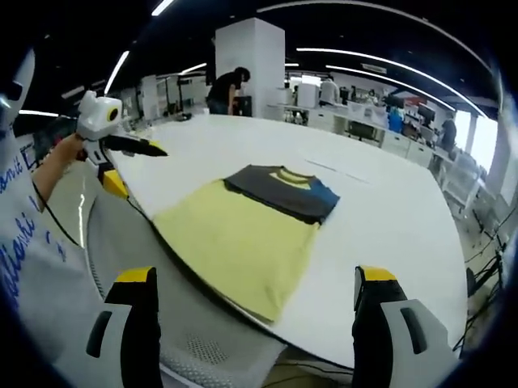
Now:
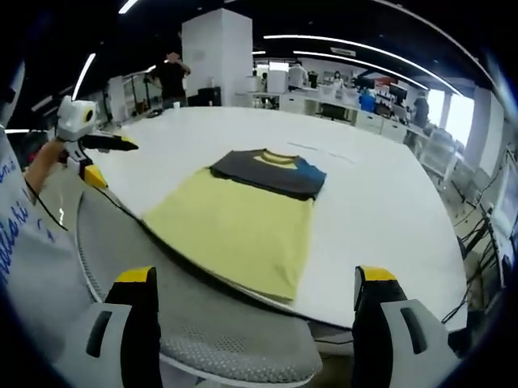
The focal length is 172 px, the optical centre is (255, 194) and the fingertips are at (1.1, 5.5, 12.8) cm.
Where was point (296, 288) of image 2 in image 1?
[281, 311]
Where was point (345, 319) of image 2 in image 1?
[322, 349]
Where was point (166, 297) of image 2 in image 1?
[166, 299]
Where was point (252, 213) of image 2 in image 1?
[256, 231]
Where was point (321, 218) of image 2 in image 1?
[324, 244]
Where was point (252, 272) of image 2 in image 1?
[243, 288]
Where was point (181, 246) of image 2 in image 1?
[184, 253]
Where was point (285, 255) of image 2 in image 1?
[278, 276]
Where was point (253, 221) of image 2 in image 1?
[255, 238]
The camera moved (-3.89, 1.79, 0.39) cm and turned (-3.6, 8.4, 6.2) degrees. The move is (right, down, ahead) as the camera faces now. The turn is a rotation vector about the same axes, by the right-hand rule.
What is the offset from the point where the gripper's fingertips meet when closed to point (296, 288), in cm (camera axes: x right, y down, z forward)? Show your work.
Same point in image 1: (281, 311)
Lens distortion: noticeable, but triangulation still works here
With the camera's turn undone = (281, 311) rotated by (3.6, -8.4, -6.2) degrees = (266, 292)
Disparity in x = 266 - 296 = -30 px
Pixels from centre = 266 - 255 = 11 px
Depth = (focal length * move right - pixels from centre * move ahead) / disparity = (172 * (-3.89) - 11 * 0.39) / (-30) = (-669.08 - 4.29) / (-30) = -673.37 / (-30) = 22.4 cm
Right of the camera ~ 6.1 cm
Down from the camera ~ 14.1 cm
From the fingertips = (right, down, depth) - fingertips = (6.1, 14.1, 22.4) - (1.1, 5.5, 12.8) = (5.0, 8.6, 9.6) cm
Is that point where the fingertips would close? no
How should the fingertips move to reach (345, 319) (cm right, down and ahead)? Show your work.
Same point in image 1: (322, 349)
Lens distortion: noticeable, but triangulation still works here
With the camera's turn undone = (322, 349) rotated by (3.6, -8.4, -6.2) degrees = (306, 318)
Disparity in x = 306 - 345 = -39 px
Pixels from centre = 306 - 255 = 51 px
Depth = (focal length * move right - pixels from centre * move ahead) / disparity = (172 * (-3.89) - 51 * 0.39) / (-39) = (-669.08 - 19.89) / (-39) = -688.97 / (-39) = 17.7 cm
Right of the camera ~ 13.2 cm
Down from the camera ~ 18.5 cm
From the fingertips = (right, down, depth) - fingertips = (13.2, 18.5, 17.7) - (1.1, 5.5, 12.8) = (12.1, 13.0, 4.9) cm
Is that point where the fingertips would close? no
